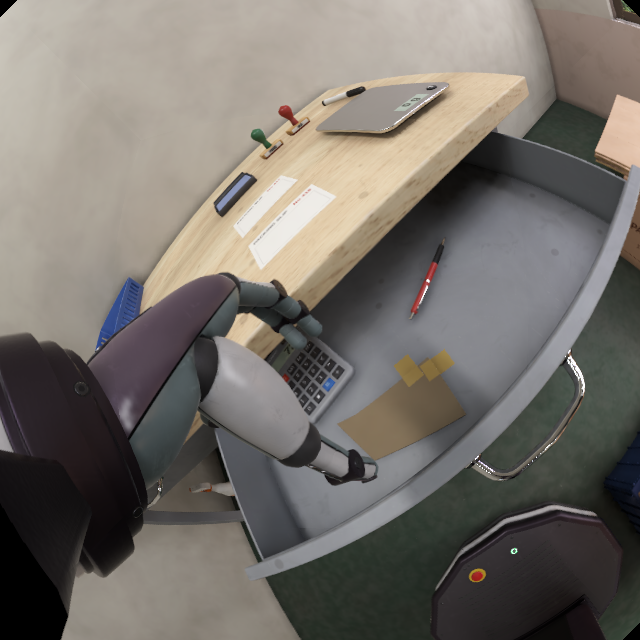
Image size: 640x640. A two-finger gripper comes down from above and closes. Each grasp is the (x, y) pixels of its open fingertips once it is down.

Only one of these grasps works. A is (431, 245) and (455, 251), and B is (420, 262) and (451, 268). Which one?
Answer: B

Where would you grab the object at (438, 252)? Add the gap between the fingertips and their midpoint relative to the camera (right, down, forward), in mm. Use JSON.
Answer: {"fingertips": [[421, 273], [441, 277]], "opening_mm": 32, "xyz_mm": [156, -62, 346]}

